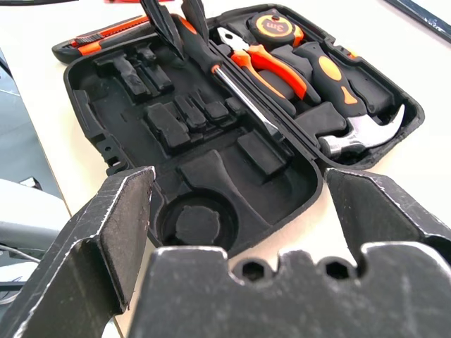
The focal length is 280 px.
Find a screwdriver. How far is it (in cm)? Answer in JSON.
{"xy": [208, 61], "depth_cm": 27.3}
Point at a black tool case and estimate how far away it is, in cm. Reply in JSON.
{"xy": [230, 184], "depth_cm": 21.5}
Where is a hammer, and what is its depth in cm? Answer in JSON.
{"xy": [367, 134], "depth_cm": 25.6}
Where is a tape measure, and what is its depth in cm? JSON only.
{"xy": [271, 28], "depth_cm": 33.0}
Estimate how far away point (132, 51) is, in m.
0.299
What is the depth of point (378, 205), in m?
0.072
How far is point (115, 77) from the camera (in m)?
0.292
